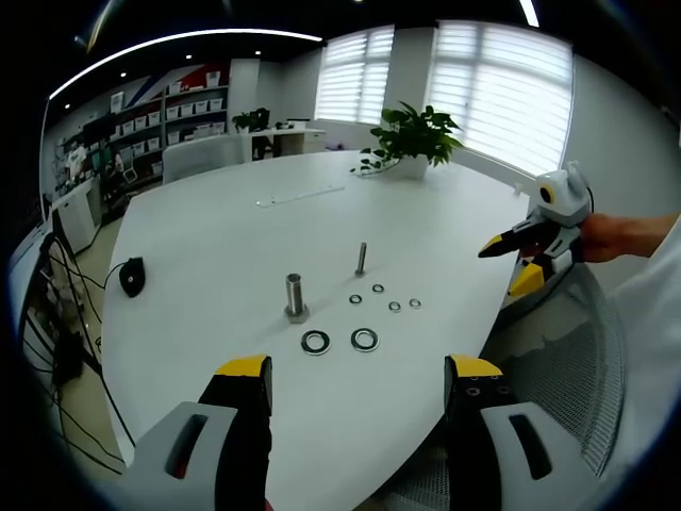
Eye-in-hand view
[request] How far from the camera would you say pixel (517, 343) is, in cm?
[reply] 29.3 cm
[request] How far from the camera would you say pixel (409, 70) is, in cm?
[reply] 218.8 cm
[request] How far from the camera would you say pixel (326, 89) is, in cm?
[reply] 338.0 cm
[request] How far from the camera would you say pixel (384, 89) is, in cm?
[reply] 258.2 cm
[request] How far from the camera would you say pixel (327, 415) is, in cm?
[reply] 19.0 cm
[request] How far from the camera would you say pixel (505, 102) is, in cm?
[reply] 159.0 cm
